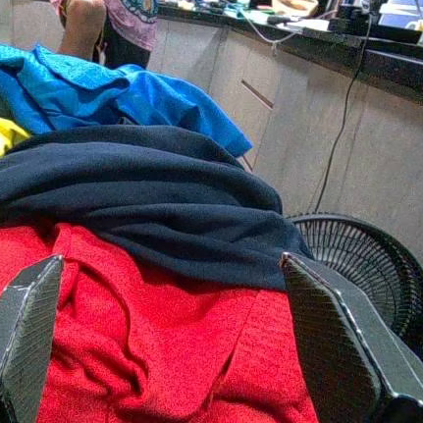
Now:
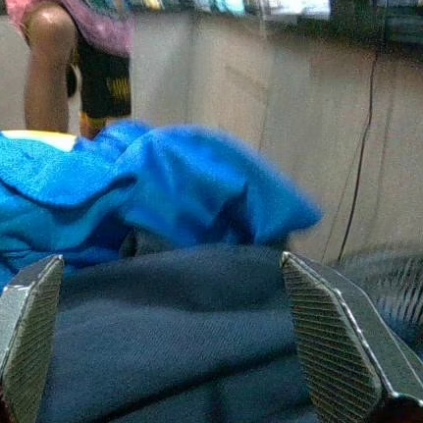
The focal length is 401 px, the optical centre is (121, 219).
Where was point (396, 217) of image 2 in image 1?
[350, 213]
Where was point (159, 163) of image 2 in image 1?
[146, 87]
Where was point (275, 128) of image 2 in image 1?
[272, 136]
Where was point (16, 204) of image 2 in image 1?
[58, 83]
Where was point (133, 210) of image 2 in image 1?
[124, 105]
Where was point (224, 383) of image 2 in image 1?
[153, 177]
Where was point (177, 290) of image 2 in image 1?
[139, 141]
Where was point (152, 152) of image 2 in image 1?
[143, 81]
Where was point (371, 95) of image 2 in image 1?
[347, 111]
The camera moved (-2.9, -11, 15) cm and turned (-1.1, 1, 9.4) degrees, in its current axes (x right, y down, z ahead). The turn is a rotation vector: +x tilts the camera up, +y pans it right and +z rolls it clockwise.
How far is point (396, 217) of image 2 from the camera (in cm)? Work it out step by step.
In image 1: (350, 213)
Lens distortion: small
Without the rotation = (350, 213) rotated by (1.1, -1, -9.4) degrees = (337, 169)
Parallax in x = 337 - 396 = -59 px
Pixels from centre = 337 - 121 = 216 px
Depth = (focal length · move right - pixels from centre · move ahead) / parallax = (401 · (-2.9) - 216 · 15) / (-59) = (-1162.9 - 3240) / (-59) = -4402.9 / (-59) = 74.6 cm
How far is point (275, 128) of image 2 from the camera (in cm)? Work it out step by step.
In image 1: (272, 136)
Lens distortion: small
Without the rotation = (272, 136) rotated by (1.1, -1, -9.4) degrees = (249, 106)
Parallax in x = 249 - 275 = -26 px
Pixels from centre = 249 - 121 = 128 px
Depth = (focal length · move right - pixels from centre · move ahead) / parallax = (401 · (-2.9) - 128 · 15) / (-26) = (-1162.9 - 1920) / (-26) = -3082.9 / (-26) = 118.6 cm
